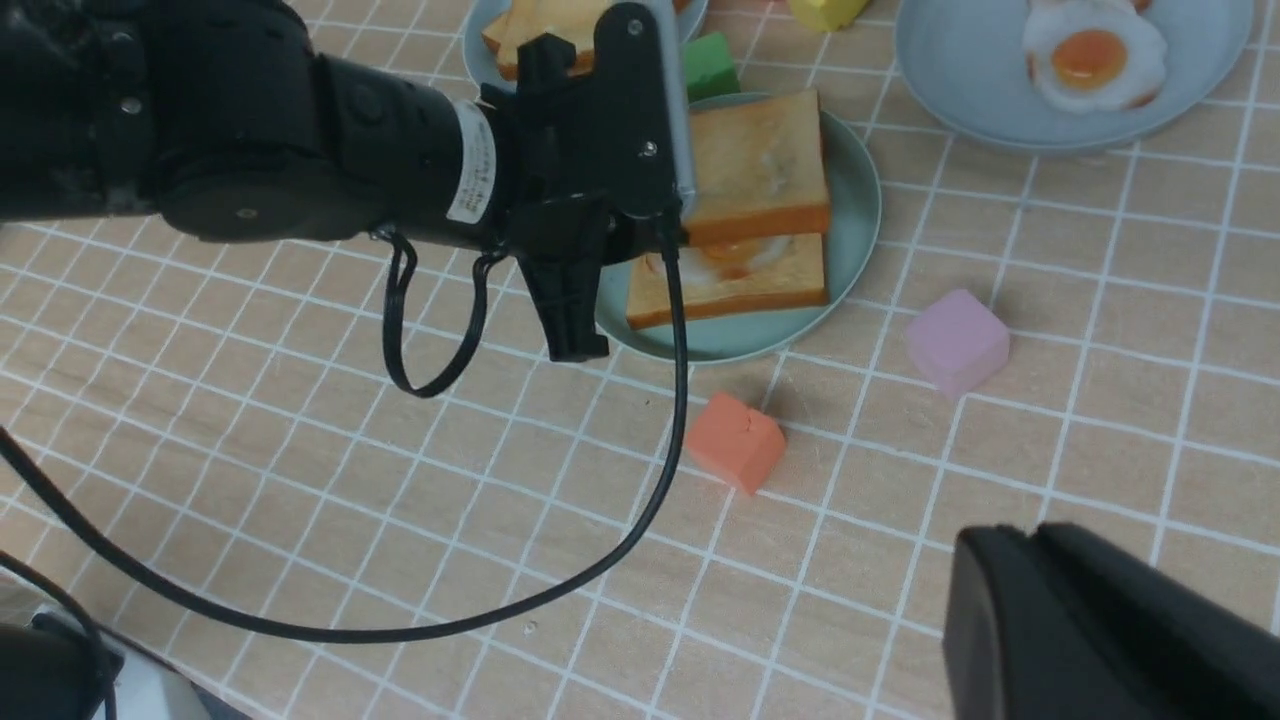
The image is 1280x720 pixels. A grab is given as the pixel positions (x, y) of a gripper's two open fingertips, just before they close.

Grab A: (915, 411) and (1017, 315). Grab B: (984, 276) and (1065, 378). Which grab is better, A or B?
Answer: A

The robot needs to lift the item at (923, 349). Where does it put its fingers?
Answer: [[886, 335], [1035, 378]]

